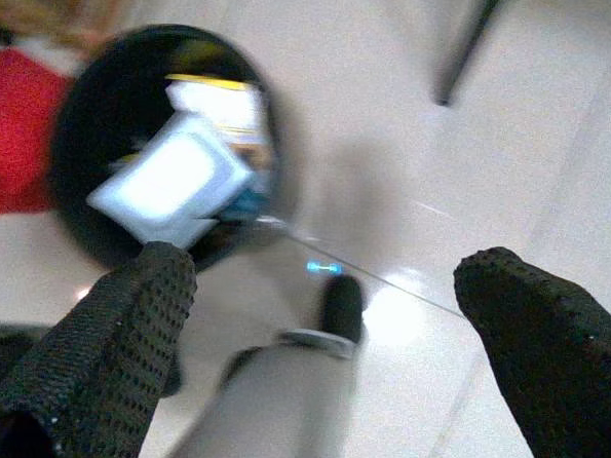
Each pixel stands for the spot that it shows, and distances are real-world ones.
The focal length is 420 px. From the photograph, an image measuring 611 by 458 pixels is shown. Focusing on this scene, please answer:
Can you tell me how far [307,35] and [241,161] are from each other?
0.245m

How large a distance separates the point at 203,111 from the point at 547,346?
40.3 cm

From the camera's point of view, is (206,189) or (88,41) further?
(88,41)

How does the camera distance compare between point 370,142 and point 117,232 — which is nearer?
point 117,232

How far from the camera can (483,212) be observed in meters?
0.536

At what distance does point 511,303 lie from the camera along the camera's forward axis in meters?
0.080

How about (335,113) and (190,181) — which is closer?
(190,181)

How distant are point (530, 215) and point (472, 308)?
1.637ft

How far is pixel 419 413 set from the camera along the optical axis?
539 mm

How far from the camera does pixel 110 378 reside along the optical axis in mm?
62

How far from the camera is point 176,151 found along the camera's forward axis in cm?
43.6

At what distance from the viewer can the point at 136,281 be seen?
3.04 inches

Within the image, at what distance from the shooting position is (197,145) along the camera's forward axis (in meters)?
0.437

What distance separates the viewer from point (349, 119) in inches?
22.33

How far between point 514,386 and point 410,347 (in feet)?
1.618

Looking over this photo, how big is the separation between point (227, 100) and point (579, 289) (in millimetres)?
383

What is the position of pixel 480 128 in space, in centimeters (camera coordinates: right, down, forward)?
(23.0, -13.2, 53.7)

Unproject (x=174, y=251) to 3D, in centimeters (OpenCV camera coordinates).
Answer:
(-3.0, 0.5, 9.4)

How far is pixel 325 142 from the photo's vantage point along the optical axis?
0.572 meters

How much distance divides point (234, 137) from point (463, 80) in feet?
1.042

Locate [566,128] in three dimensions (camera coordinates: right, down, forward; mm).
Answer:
(334, -128, 522)
